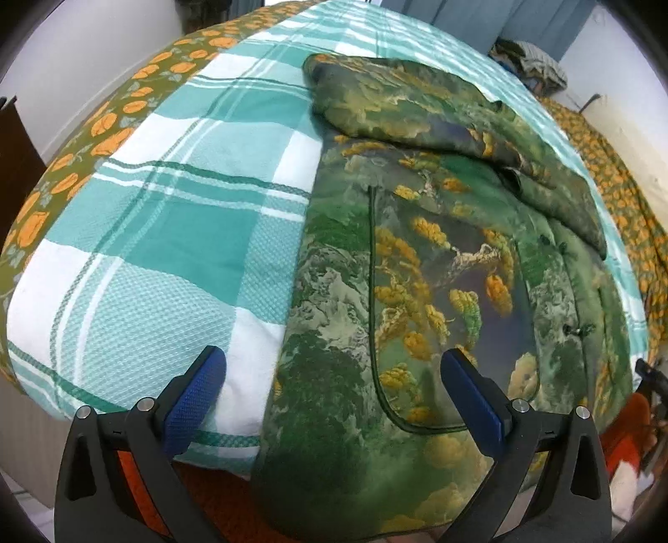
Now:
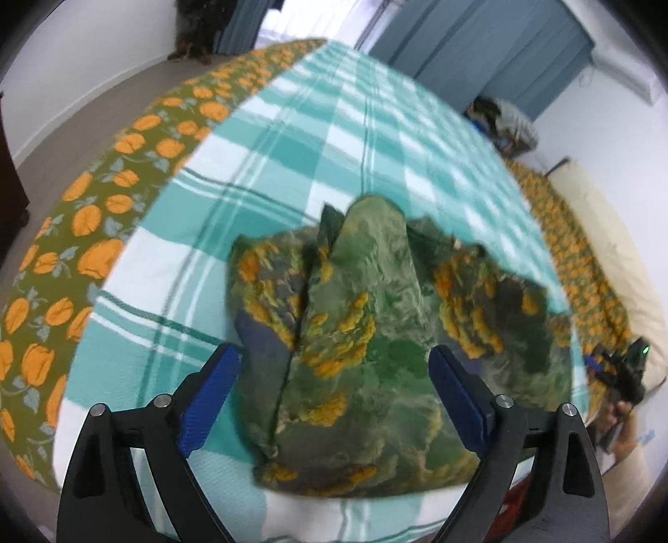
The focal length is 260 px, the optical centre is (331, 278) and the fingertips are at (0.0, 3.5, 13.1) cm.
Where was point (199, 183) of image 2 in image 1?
[210, 82]
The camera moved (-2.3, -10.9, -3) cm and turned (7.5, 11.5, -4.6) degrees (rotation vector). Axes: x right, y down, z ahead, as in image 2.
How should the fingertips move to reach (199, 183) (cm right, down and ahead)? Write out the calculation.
In image 1: (210, 82)
Lens distortion: too large to triangulate
Depth: about 23.1 cm
Right of the camera: about -13.7 cm
Down from the camera: about -9.8 cm
From the fingertips = (right, down, depth) - fingertips = (-13.7, -9.8, 23.1) - (0.0, 3.5, 13.1) = (-13.7, -13.3, 10.0) cm
Would the fingertips close on that exact spot? no
